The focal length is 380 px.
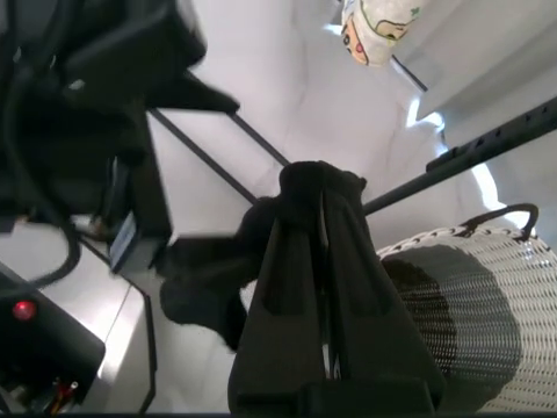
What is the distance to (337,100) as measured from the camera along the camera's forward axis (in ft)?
3.687

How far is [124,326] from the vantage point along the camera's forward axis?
0.578 metres

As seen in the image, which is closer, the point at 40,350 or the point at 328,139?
the point at 40,350

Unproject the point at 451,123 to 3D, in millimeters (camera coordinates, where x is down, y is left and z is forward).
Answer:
(-274, -556, 1198)

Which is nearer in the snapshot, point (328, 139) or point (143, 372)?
point (143, 372)

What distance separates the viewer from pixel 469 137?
116.8 cm

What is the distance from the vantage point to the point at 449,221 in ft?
3.831

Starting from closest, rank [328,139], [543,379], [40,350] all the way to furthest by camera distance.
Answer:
[40,350], [543,379], [328,139]

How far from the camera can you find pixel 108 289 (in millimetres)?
585

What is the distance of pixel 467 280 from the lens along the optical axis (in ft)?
2.749

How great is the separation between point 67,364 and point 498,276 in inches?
31.79

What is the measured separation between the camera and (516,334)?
79.9 centimetres

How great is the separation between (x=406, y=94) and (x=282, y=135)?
47.6 cm

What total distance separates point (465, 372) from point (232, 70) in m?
0.950

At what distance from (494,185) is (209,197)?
96.5cm

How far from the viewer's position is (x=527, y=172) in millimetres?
1190

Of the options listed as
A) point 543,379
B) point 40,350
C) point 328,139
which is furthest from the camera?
point 328,139

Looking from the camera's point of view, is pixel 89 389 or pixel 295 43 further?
pixel 295 43

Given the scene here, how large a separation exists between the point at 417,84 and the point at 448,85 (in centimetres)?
11.1

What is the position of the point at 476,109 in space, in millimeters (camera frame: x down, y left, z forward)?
(-297, -590, 1112)

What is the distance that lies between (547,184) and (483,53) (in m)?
0.469

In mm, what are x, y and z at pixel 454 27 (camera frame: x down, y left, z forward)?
(-524, -506, 1070)

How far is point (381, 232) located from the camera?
42.37 inches
